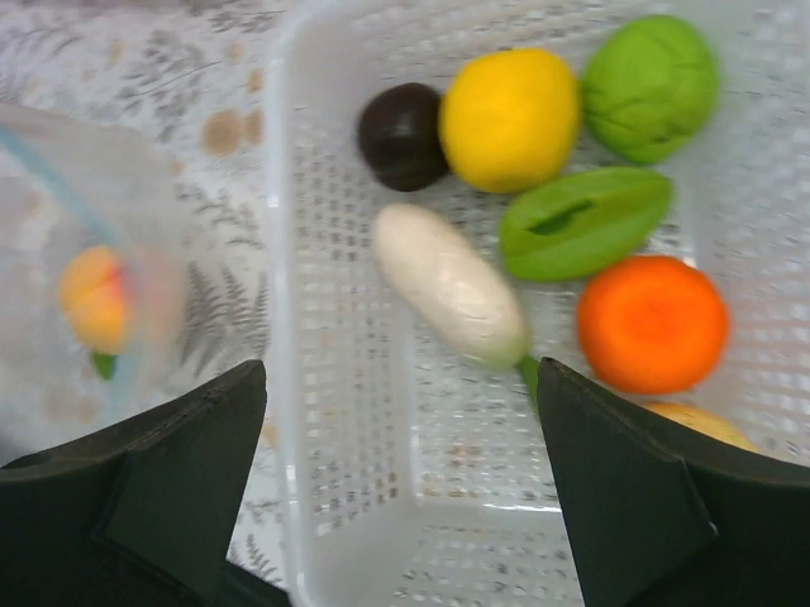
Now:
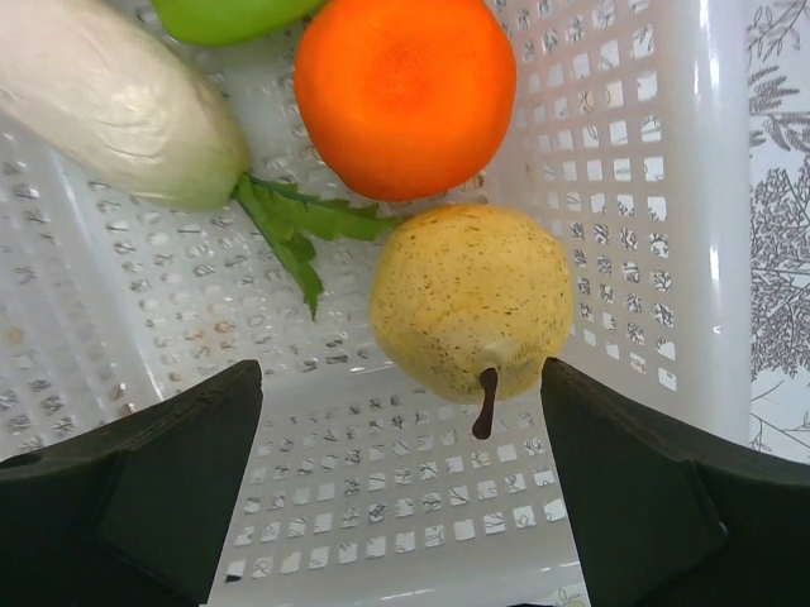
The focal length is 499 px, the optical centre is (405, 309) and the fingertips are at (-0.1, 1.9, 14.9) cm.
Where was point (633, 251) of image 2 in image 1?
out of view
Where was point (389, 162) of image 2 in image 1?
[634, 368]
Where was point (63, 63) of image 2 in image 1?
[452, 282]
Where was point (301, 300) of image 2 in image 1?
[535, 445]
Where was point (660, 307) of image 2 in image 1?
out of view
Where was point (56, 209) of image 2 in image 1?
[395, 350]
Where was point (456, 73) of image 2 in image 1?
[688, 325]
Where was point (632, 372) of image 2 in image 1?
out of view
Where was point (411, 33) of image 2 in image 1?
[662, 298]
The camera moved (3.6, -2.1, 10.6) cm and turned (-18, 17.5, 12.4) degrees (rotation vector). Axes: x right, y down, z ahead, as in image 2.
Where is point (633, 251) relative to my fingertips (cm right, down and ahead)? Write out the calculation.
Match in image 1: out of view, so can't triangulate
Estimated depth: about 14.8 cm
Right of the camera = (x - centre x) * depth / focal length = (633 - 405) * 14.8 / 499 = 6.8 cm
Down from the camera = (y - centre y) * depth / focal length = (251 - 309) * 14.8 / 499 = -1.7 cm
Offset = (right, down, depth) - fingertips = (6.8, -1.7, 14.8) - (-0.1, 1.9, 14.9) = (6.9, -3.6, -0.1) cm
Would the fingertips close on that exact spot? no
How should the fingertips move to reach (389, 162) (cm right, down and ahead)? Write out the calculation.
Match in image 1: (634, 368)
Lens distortion: small
Without the rotation = (634, 368) rotated by (18, -17.5, -12.4) degrees = (461, 179)
Disparity in x = 461 - 389 = 72 px
Pixels from centre = 461 - 405 = 56 px
Depth = (focal length * move right - pixels from centre * move ahead) / disparity = (499 * 3.6 - 56 * 10.6) / 72 = (1796.4 - 593.6) / 72 = 1202.8 / 72 = 16.7 cm
Right of the camera = (x - centre x) * depth / focal length = (389 - 405) * 16.7 / 499 = -0.5 cm
Down from the camera = (y - centre y) * depth / focal length = (162 - 309) * 16.7 / 499 = -4.9 cm
Offset = (right, down, depth) - fingertips = (-0.5, -4.9, 16.7) - (-0.1, 1.9, 14.9) = (-0.4, -6.8, 1.8) cm
Would the fingertips close on that exact spot? no
